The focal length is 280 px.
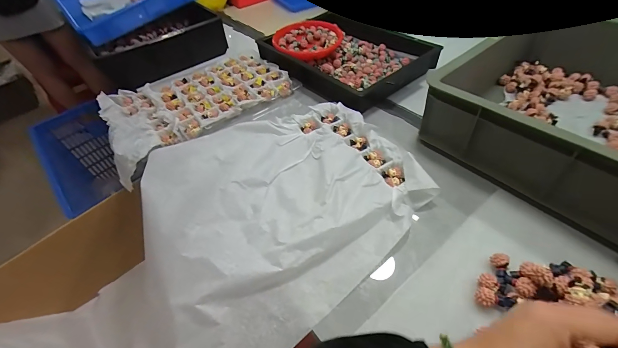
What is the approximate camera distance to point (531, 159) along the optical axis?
1.326ft

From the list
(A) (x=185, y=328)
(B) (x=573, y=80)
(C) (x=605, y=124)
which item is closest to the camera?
(A) (x=185, y=328)

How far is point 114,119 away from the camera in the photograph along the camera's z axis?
61.9cm

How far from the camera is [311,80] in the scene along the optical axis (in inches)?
26.15

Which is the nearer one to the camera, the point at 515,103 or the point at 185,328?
the point at 185,328

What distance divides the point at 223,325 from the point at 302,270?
0.11 m

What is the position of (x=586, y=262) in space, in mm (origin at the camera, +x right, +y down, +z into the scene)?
(349, 111, 354)

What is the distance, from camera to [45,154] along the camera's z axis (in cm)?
124.7

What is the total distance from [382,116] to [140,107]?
0.55 m

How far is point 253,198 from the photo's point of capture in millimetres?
435

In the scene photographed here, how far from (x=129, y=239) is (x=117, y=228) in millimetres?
65

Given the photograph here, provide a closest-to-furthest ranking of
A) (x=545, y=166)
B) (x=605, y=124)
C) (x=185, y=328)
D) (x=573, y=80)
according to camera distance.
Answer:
1. (x=185, y=328)
2. (x=545, y=166)
3. (x=605, y=124)
4. (x=573, y=80)

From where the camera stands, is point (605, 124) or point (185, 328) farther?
point (605, 124)

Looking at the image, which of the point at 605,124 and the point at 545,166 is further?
the point at 605,124

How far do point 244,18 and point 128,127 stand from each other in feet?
2.71

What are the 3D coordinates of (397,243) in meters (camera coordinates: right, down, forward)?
(0.119, 0.093, 0.380)

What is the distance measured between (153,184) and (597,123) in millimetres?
794

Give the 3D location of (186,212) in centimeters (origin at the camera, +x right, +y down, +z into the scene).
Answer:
(-18.0, 5.7, 41.5)

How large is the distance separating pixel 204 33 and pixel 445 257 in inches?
31.45

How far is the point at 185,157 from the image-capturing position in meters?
0.50

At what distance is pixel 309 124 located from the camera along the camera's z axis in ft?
1.85

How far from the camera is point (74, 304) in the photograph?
0.63 m

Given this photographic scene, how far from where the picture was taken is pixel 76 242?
538 mm
